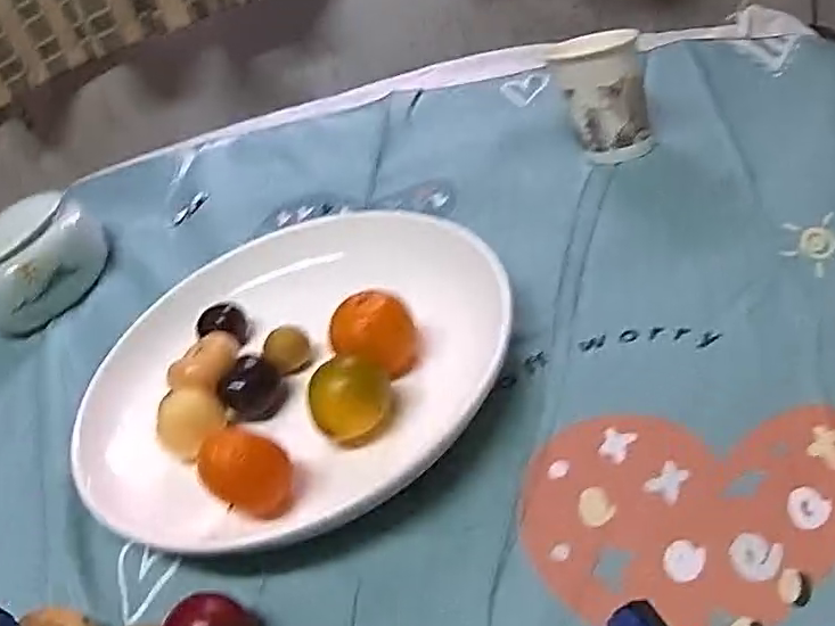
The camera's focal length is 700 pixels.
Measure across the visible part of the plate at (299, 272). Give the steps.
Actual span ≈ 24.8 cm
Opposite edges: (81, 499), (503, 270)
Span in the image = sqrt((503 - 81)^2 + (499 - 270)^2) = 480 px
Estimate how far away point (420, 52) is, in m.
1.047
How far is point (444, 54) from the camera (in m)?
1.040
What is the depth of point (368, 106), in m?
0.624
